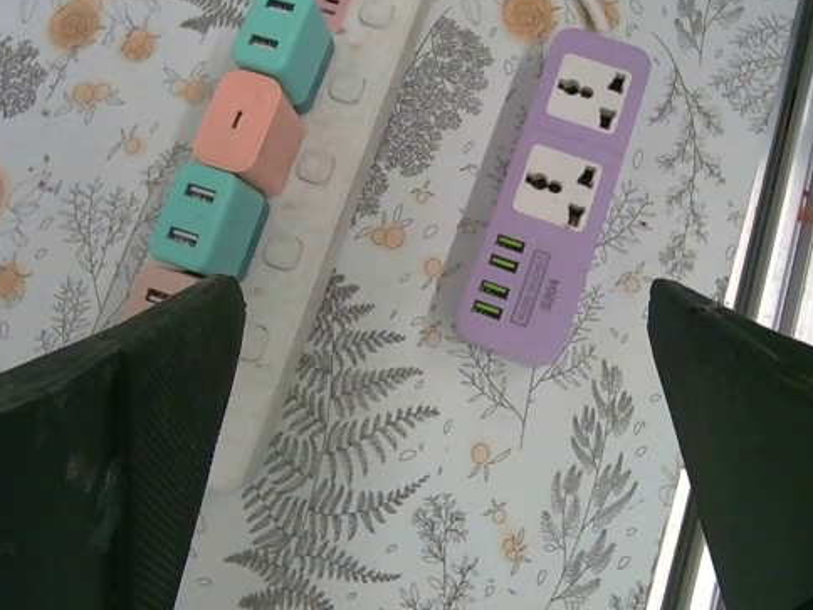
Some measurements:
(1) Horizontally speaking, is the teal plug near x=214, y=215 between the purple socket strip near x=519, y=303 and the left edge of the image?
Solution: yes
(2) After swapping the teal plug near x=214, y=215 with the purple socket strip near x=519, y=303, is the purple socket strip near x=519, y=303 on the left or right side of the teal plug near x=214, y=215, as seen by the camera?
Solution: left
